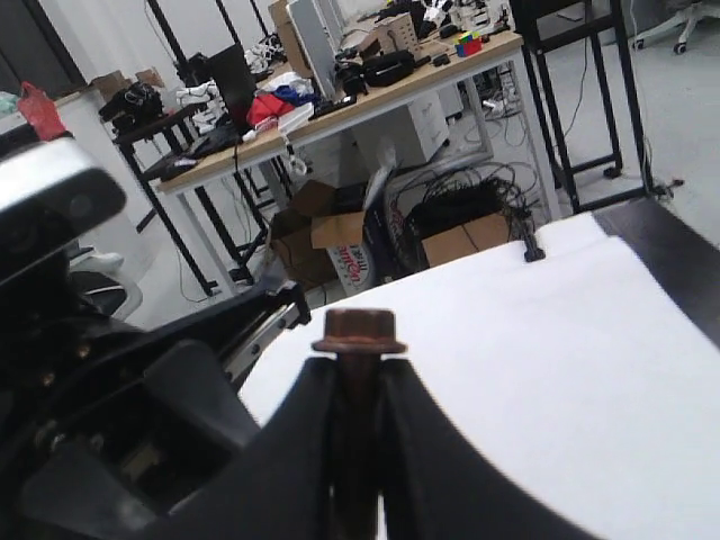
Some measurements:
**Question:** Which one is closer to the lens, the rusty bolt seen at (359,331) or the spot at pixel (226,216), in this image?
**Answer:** It's the rusty bolt seen at (359,331).

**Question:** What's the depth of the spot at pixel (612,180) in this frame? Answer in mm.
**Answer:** Looks like 2255 mm.

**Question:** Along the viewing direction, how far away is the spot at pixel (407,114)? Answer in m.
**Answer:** 3.101 m or so.

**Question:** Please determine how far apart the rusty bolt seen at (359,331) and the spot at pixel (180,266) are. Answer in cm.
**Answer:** It comes to 334.0 cm.

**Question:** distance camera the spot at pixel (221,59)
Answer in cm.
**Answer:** It's about 192.1 cm away.

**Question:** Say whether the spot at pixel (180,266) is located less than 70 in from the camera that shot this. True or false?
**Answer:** false

